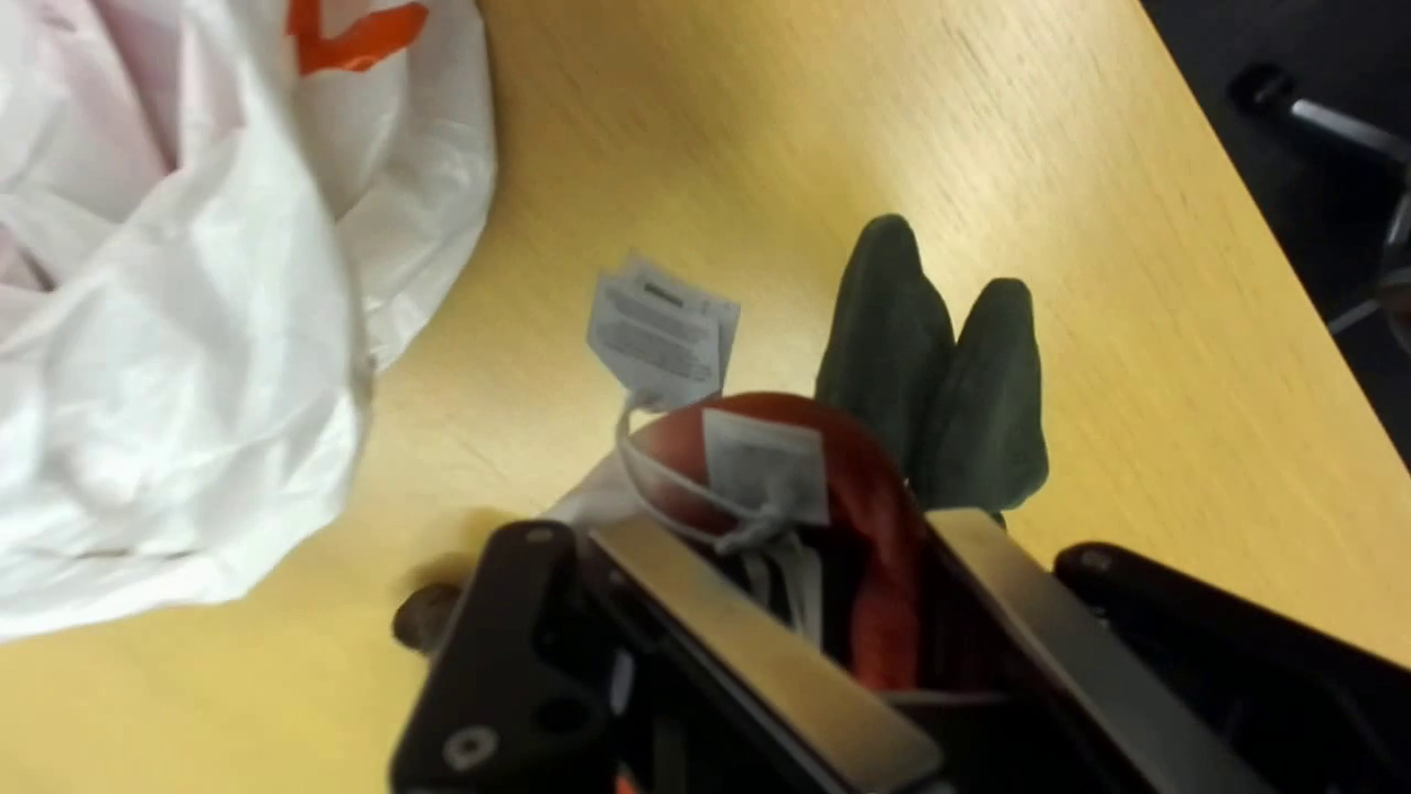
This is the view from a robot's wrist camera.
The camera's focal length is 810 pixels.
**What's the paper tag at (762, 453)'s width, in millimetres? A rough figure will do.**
14

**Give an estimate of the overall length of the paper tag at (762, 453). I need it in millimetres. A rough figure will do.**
19

